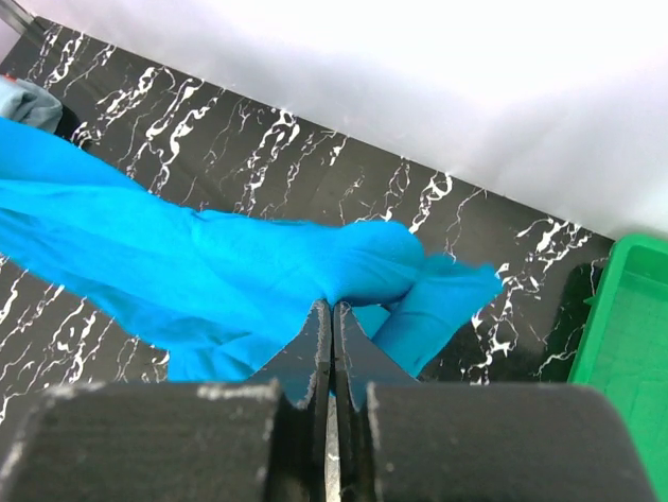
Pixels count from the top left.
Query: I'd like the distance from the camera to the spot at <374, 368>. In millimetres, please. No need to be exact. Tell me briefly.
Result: Roughly 86 mm from the viewpoint.
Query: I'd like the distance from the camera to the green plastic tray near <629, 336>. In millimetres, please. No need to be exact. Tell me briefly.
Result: Roughly 399 mm from the viewpoint.
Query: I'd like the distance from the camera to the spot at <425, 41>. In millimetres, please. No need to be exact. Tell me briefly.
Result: Roughly 314 mm from the viewpoint.
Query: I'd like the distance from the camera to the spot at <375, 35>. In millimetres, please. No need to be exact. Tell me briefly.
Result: Roughly 335 mm from the viewpoint.
